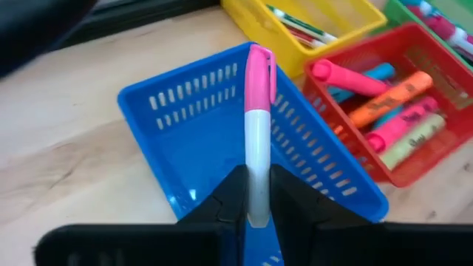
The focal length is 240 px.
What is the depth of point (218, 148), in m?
0.204
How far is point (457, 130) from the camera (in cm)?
20.9
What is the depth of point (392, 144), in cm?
18.8
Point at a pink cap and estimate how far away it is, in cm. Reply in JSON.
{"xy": [258, 81], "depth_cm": 11.5}
